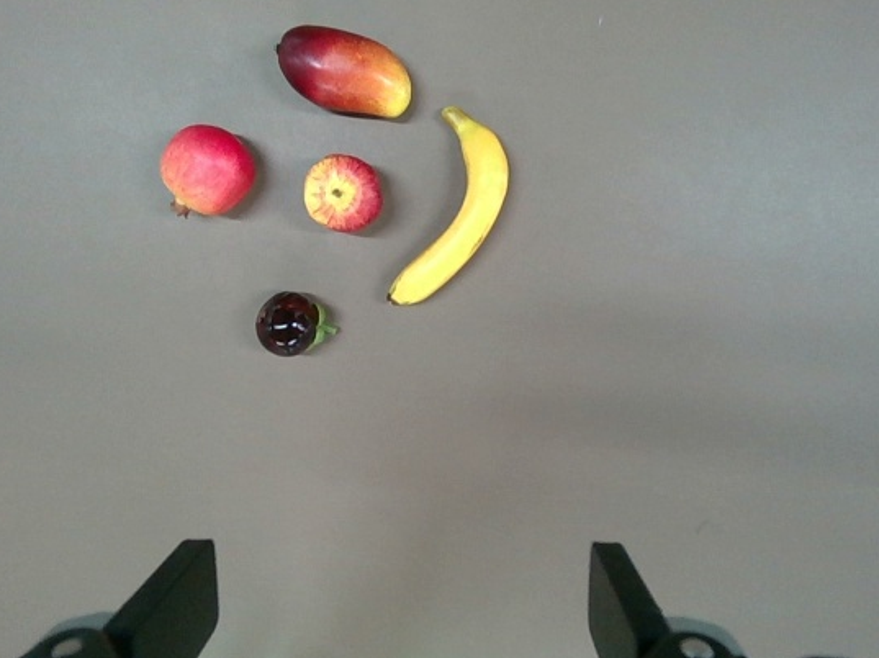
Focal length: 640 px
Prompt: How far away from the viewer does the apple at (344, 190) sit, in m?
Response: 0.553

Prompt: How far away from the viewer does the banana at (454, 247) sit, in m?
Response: 0.593

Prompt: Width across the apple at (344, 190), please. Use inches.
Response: 2.6

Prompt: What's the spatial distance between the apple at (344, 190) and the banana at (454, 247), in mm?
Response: 113

